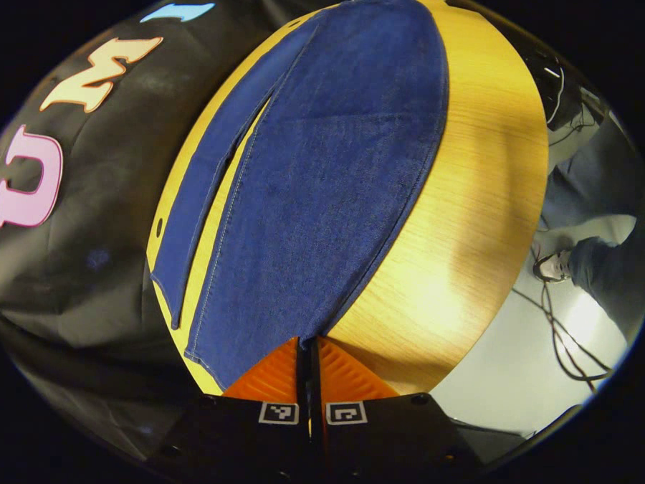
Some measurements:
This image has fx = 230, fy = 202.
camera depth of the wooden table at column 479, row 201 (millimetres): 96
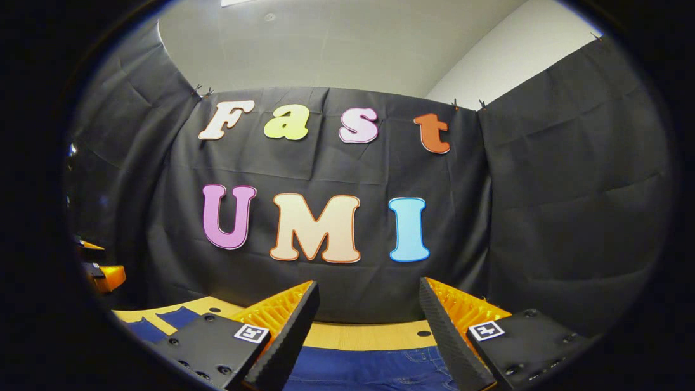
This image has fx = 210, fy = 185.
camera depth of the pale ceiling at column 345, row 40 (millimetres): 1443
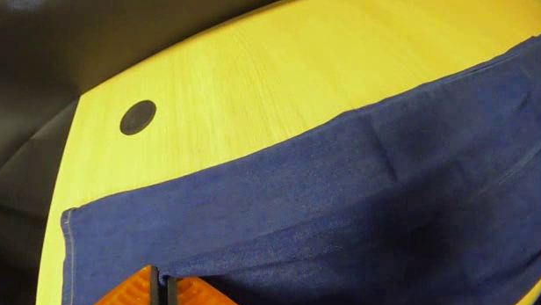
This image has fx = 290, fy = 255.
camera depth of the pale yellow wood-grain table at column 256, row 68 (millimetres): 305
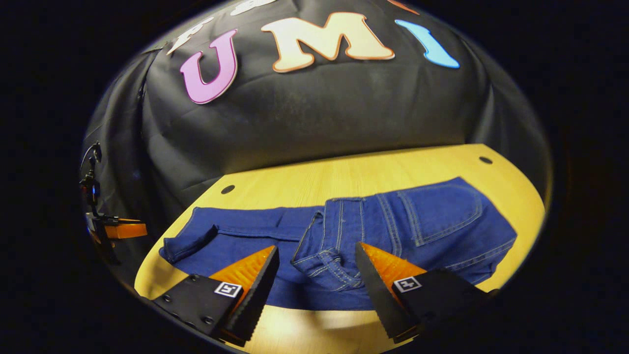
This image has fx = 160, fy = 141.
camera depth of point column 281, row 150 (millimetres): 521
